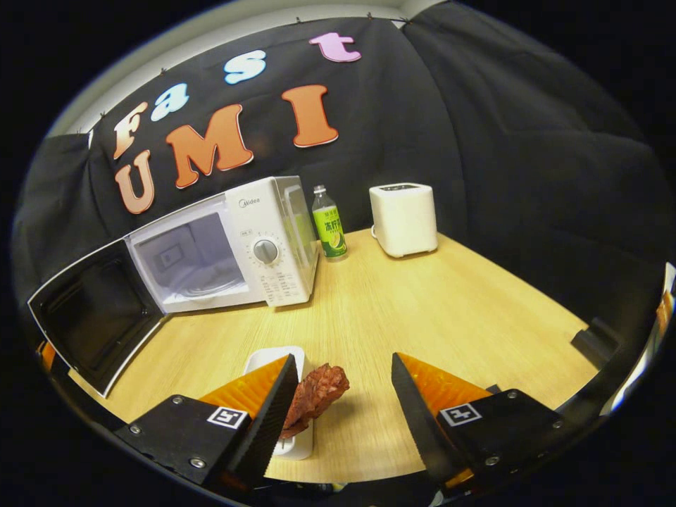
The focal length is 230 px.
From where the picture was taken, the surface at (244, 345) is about 32.1 cm away.
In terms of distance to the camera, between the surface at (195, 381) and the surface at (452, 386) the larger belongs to the surface at (195, 381).
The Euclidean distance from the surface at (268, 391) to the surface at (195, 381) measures 27.6 cm.
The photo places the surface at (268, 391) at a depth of 9.3 cm.
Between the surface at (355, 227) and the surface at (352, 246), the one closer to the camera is the surface at (352, 246).
